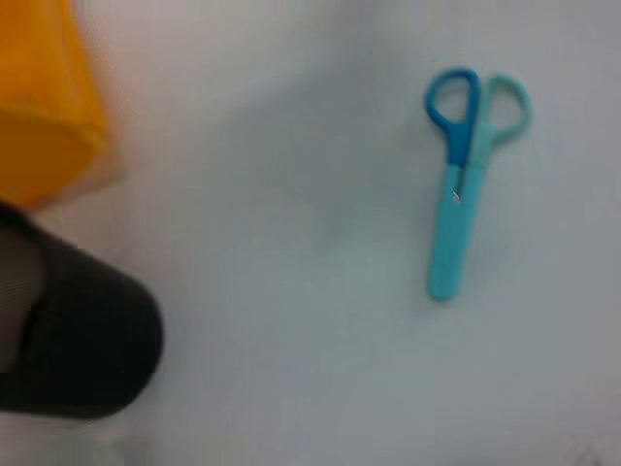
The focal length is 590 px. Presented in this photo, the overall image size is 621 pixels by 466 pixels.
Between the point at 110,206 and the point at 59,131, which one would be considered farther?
the point at 110,206

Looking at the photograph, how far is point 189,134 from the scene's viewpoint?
1.134 feet

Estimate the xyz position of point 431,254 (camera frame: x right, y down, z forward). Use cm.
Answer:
(6.3, 1.0, 29.1)

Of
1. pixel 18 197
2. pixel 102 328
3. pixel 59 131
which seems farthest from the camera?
pixel 18 197

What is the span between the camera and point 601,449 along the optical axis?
25.5cm

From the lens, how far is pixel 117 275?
0.292 metres

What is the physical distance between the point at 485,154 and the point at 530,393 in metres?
0.117

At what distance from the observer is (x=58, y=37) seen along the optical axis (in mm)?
323

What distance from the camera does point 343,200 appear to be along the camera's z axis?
31.4 centimetres

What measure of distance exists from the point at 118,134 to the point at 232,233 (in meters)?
0.099

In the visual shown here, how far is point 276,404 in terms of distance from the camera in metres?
0.288

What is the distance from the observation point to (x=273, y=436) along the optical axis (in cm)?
28.4

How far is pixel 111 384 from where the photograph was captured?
0.905 feet

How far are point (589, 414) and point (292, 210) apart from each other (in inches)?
6.68

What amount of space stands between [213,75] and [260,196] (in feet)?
0.281

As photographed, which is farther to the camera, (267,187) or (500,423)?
(267,187)

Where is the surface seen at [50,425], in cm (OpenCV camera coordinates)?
(-13.0, 9.8, 30.6)

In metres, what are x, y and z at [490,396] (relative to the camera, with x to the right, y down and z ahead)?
(0.085, 0.073, 0.270)

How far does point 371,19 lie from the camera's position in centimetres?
34.5

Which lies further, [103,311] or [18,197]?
[18,197]

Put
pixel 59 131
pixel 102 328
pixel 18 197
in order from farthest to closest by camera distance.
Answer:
pixel 18 197, pixel 59 131, pixel 102 328

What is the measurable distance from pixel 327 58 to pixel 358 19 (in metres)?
0.030

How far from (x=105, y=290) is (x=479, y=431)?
178 mm
